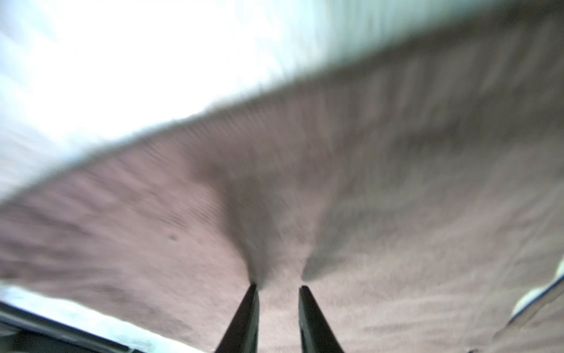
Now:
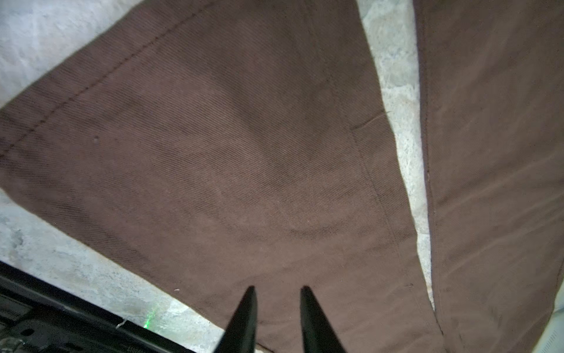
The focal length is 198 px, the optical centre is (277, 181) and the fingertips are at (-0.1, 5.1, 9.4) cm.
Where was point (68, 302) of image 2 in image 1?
[66, 332]
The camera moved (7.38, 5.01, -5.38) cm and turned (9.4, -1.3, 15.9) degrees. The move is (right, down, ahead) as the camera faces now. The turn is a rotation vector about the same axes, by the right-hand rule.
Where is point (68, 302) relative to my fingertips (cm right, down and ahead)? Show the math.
In image 1: (66, 332)
Lens distortion: small
Corrected for the turn = (66, 332) rotated by (-9.4, 1.3, -15.9) degrees = (99, 451)
Shift in y = 451 - 302 = 149 px
Pixels from centre = 451 - 181 = 270 px
Depth = (focal length · move down - pixels from centre · move ahead) / shift = (198 · 5.01 - 270 · (-5.38)) / 149 = (991.98 - (-1452.6)) / 149 = 2444.58 / 149 = 16.4 cm
Right of the camera ≈ -17.5 cm
Down from the camera ≈ 9.4 cm
Offset = (right, down, depth) - fingertips = (-17.5, 9.4, 16.4) - (-0.1, 5.1, 9.4) = (-17.4, 4.3, 7.0) cm
Between the fingers? no
